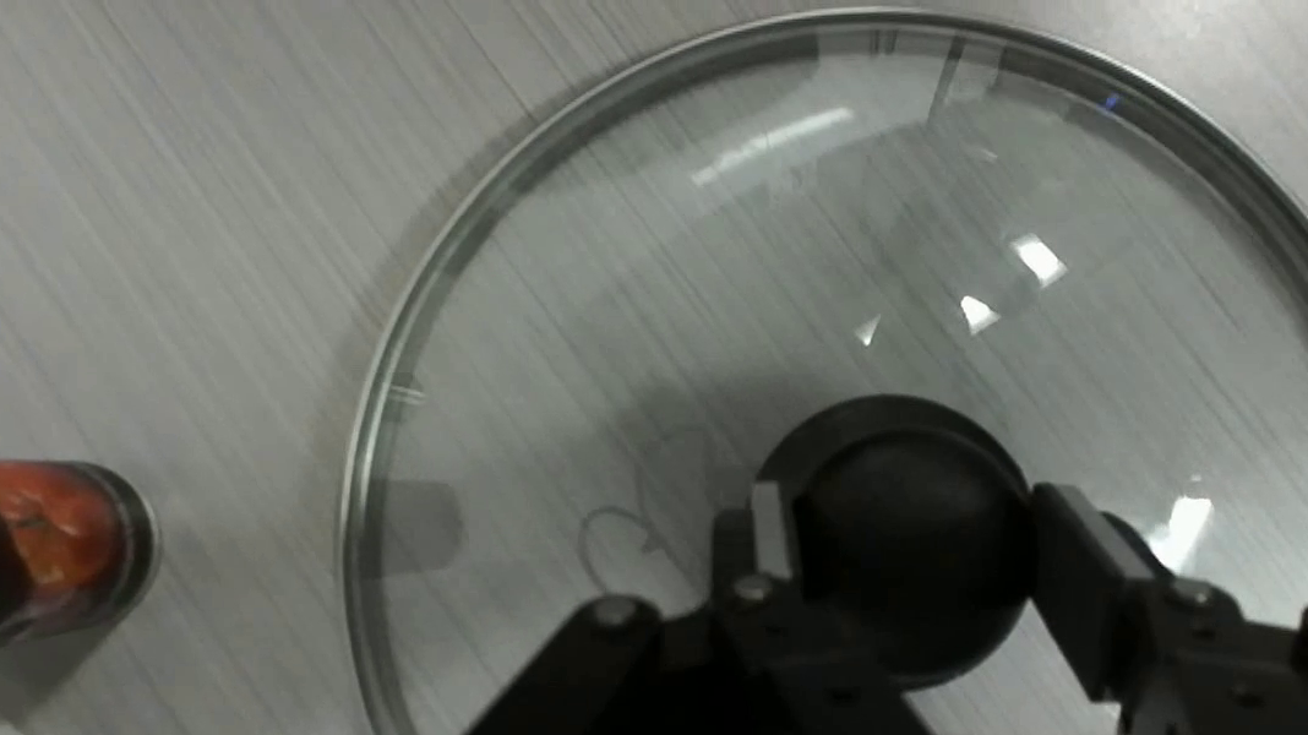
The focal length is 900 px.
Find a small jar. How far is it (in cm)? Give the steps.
Location: (53, 551)
Edges: (57, 461), (57, 635)
Apparent size = 635 - 461 = 174 px
Physical size ≈ 3.8 cm
Distance = focal length * physical size / apparent size = 900 * 3.8 / 174 = 19.7 cm
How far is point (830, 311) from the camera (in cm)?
22.0
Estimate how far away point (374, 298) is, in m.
0.221
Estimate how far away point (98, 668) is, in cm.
21.7
